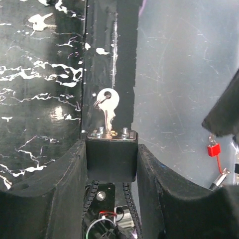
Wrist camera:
more distant of the rigid padlock at pixel [112, 162] / point [176, 17]:
point [176, 17]
point [158, 154] observed depth (cm):
53
measured depth of point [197, 162] (cm):
59
distance from camera to point [194, 85] (cm):
57
point [171, 28] vs point [30, 82] depth delta (cm):
14
depth of point [113, 19] (cm):
45
distance between the rigid padlock at pixel [112, 162] and point [176, 17] (cm):
50
